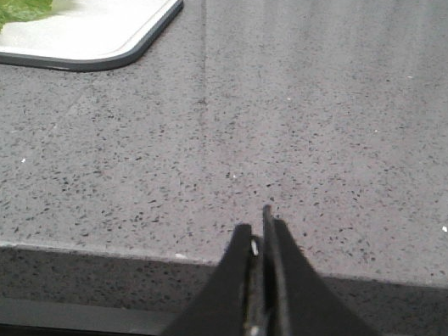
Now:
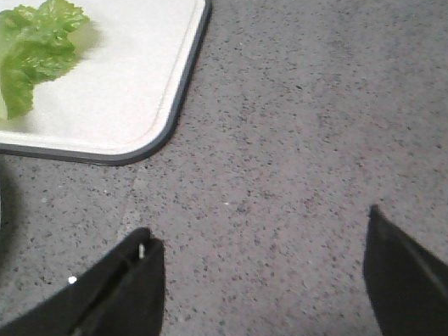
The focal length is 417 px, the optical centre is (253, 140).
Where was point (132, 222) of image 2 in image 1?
[88, 102]
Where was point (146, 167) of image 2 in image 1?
[108, 74]
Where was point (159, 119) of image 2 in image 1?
[126, 46]
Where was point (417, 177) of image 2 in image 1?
[371, 96]
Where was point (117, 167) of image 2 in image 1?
[78, 72]
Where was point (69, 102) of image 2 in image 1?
[38, 33]
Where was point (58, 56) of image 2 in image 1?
[35, 7]
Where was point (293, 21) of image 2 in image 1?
[256, 17]
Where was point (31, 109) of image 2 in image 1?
out of view
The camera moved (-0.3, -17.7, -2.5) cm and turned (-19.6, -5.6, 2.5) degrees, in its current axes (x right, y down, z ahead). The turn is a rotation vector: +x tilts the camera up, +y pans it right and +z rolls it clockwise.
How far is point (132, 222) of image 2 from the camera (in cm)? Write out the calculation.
In image 1: (88, 102)
Lens distortion: small
With the camera's turn undone = (88, 102) rotated by (19.6, 5.6, -2.5) degrees = (116, -41)
Disparity in y = -41 - 222 = -263 px
Pixels from centre = -41 - 140 = -181 px
Depth = (focal length * move down - pixels from centre * move ahead) / disparity = (417 * (-17.7) - (-181) * (-2.5)) / (-263) = (-7380.9 - 452.5) / (-263) = -7833.4 / (-263) = 29.8 cm
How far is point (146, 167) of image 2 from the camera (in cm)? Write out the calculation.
In image 1: (108, 74)
Lens distortion: small
With the camera's turn undone = (108, 74) rotated by (19.6, 5.6, -2.5) degrees = (132, -76)
Disparity in y = -76 - 167 = -243 px
Pixels from centre = -76 - 140 = -216 px
Depth = (focal length * move down - pixels from centre * move ahead) / disparity = (417 * (-17.7) - (-216) * (-2.5)) / (-243) = (-7380.9 - 540) / (-243) = -7920.9 / (-243) = 32.6 cm
